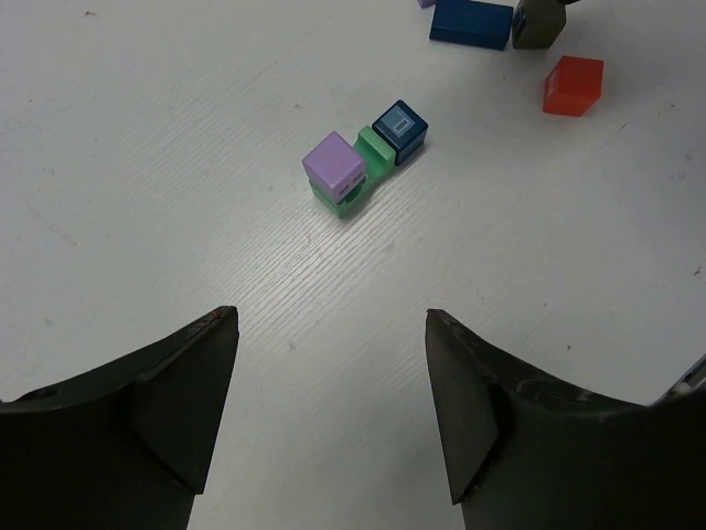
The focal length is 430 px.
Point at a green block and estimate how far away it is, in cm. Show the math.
Position in the image: (378, 155)
Edges: (357, 139), (388, 170)
Apparent size = √((388 - 357)² + (170 - 139)²) = 44 px
True size ≈ 3.2 cm
Distance = focal length × true size / apparent size = 430 × 3.2 / 44 = 31.3 cm
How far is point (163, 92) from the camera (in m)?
0.352
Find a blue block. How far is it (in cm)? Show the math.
Position in the image: (469, 22)
Edges: (433, 17), (509, 29)
Apparent size = √((509 - 433)² + (29 - 17)²) = 77 px
True size ≈ 5.9 cm
Distance = focal length × true size / apparent size = 430 × 5.9 / 77 = 32.9 cm
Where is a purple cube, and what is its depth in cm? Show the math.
Position in the image: (334, 166)
Edges: (315, 146), (353, 187)
Apparent size = √((353 - 315)² + (187 - 146)²) = 56 px
True size ≈ 3.5 cm
Distance = focal length × true size / apparent size = 430 × 3.5 / 56 = 26.9 cm
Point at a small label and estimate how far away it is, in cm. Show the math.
Position in the image: (398, 122)
Edges: (388, 112), (407, 131)
Apparent size = √((407 - 388)² + (131 - 112)²) = 27 px
True size ≈ 1.9 cm
Distance = focal length × true size / apparent size = 430 × 1.9 / 27 = 30.3 cm
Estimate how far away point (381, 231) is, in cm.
32.8
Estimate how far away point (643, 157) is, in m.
0.324
